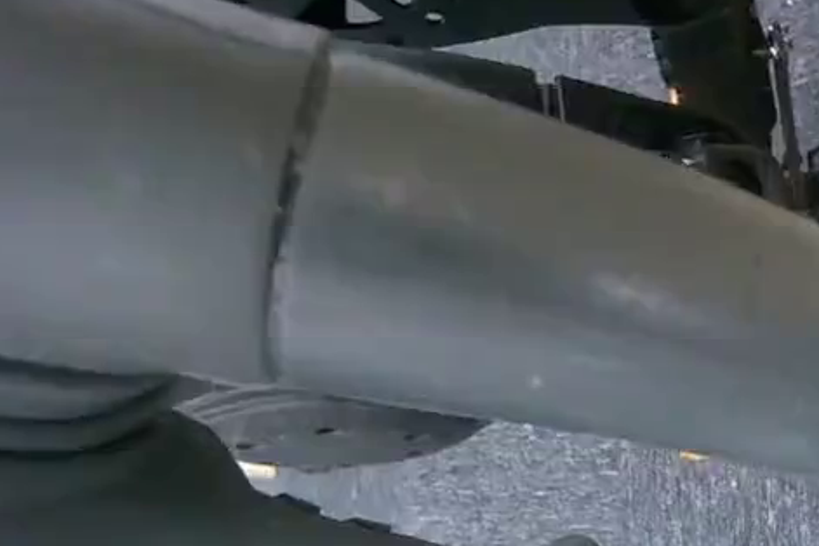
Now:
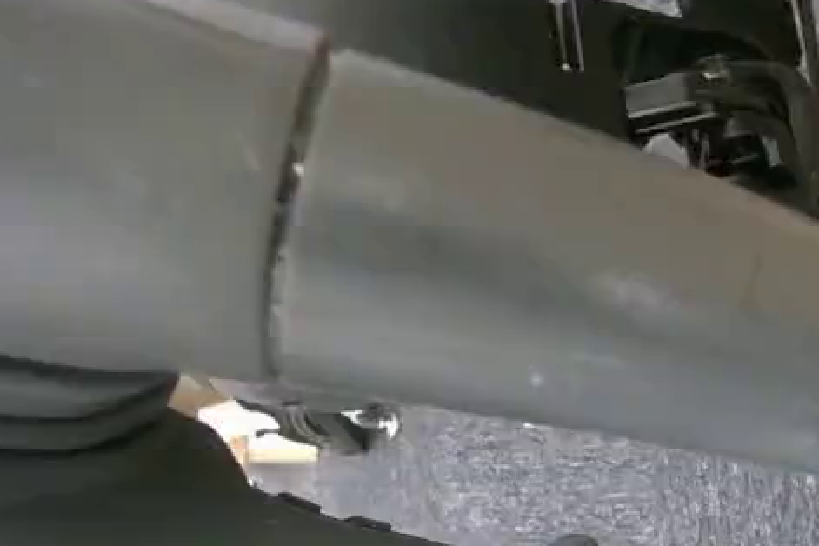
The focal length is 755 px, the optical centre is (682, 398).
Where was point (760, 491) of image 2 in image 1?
[722, 528]
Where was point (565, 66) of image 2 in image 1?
hidden
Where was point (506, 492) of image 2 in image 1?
[469, 518]
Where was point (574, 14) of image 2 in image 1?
[560, 96]
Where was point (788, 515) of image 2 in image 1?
out of view
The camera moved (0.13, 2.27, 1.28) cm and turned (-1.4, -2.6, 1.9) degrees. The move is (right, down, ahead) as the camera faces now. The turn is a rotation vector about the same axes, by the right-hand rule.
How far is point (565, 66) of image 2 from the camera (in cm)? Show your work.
In image 1: hidden, so can't triangulate
Estimated depth ≈ 30.1 cm
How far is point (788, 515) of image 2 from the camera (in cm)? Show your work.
In image 1: out of view, so can't triangulate
Estimated depth ≈ 83.8 cm
